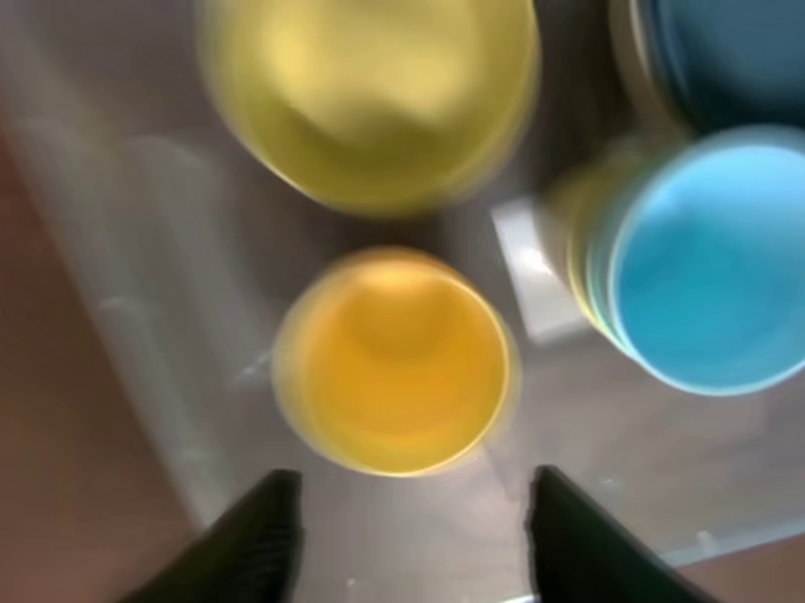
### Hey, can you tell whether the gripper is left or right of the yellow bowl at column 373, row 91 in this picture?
right

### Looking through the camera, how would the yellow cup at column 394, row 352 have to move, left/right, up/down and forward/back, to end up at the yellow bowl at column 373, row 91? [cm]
left by 1.0 centimetres; up by 12.7 centimetres; back by 3.6 centimetres

